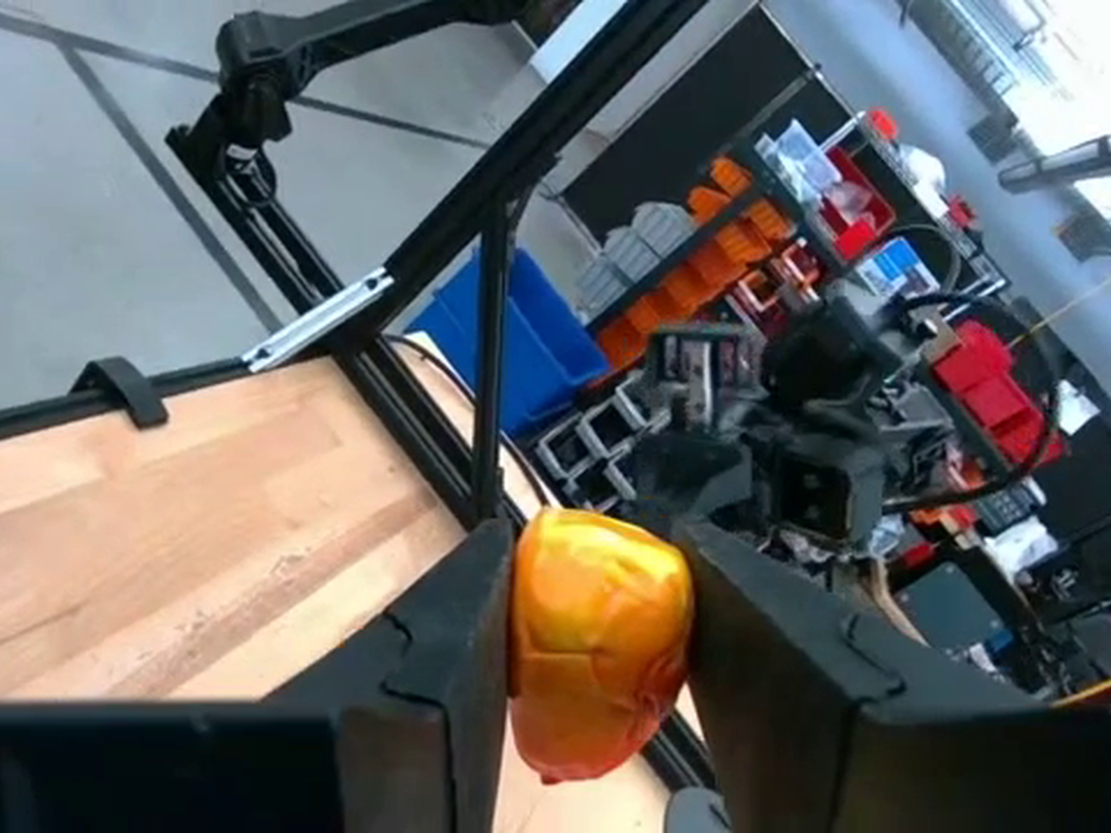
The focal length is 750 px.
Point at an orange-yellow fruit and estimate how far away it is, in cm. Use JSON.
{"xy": [600, 579], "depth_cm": 9.3}
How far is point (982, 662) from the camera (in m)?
2.295
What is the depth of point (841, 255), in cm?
229.4
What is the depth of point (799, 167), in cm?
271.1
